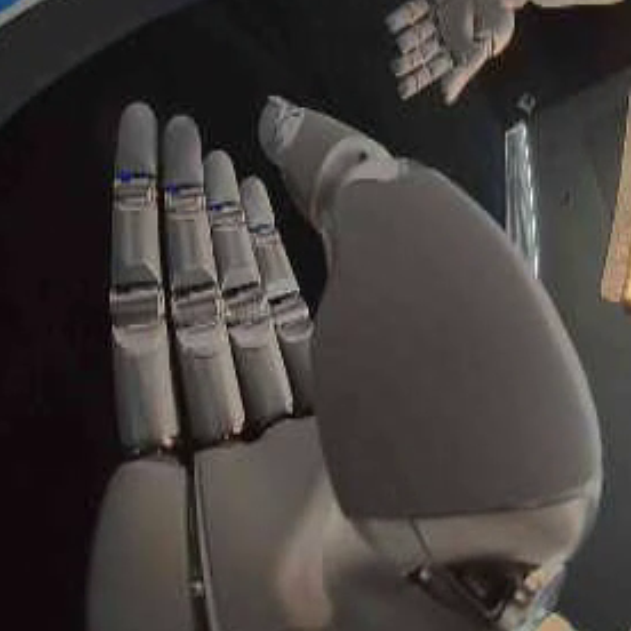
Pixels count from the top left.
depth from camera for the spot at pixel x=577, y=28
about 1.636 meters
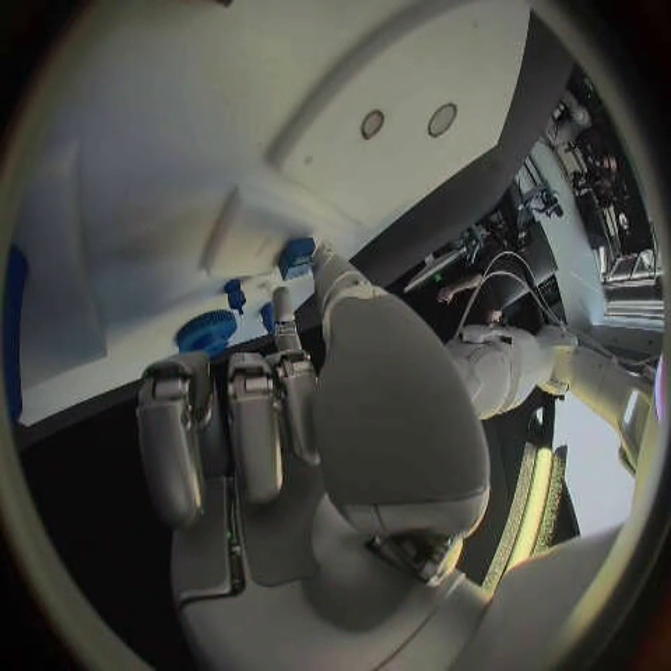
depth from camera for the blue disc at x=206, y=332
about 0.144 meters
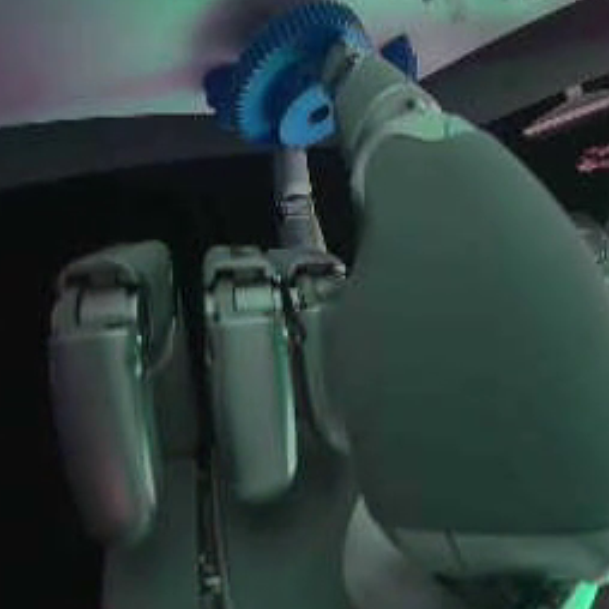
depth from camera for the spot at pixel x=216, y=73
about 0.133 meters
